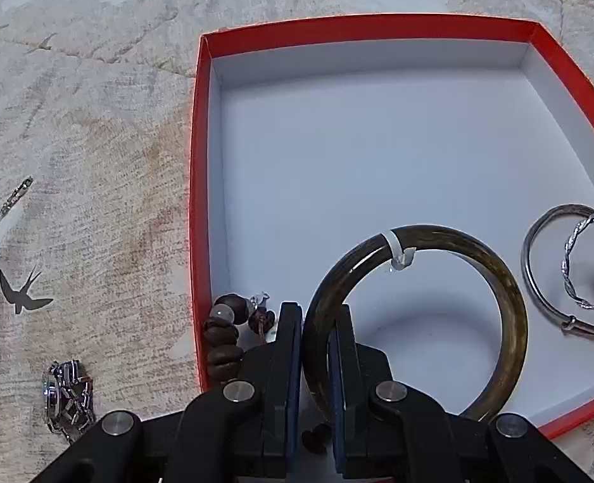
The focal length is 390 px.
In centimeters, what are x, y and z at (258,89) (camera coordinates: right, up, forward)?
(-2.2, 8.5, 20.6)

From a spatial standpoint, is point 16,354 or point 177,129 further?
point 177,129

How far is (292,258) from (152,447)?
0.104 m

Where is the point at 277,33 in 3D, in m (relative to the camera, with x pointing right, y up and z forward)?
(-0.011, 0.107, 0.180)

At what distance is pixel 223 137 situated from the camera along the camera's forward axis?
193 millimetres

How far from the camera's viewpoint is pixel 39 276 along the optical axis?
0.163 metres

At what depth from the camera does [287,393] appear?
0.269 feet

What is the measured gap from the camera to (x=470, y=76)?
20.7 cm

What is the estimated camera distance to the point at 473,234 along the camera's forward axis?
0.528 ft

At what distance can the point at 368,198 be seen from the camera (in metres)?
0.172

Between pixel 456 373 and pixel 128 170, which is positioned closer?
pixel 456 373

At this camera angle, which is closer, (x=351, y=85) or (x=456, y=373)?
(x=456, y=373)

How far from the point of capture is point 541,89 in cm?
19.6

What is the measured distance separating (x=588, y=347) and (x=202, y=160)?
0.608ft

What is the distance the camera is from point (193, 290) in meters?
0.117

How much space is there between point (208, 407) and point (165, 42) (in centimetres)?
26.5

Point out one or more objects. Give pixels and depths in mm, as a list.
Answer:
- red box (204,164): 154 mm

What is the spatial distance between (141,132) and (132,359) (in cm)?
12.1
